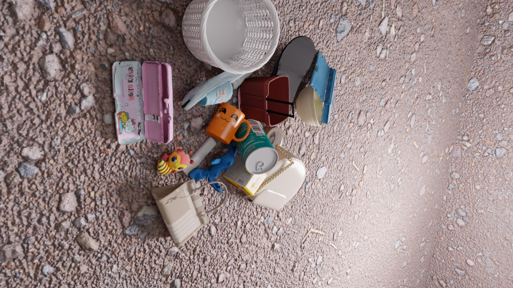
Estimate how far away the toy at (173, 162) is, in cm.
99.6
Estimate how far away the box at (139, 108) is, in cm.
87.3
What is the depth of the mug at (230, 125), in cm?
106.0
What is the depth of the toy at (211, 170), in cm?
109.7
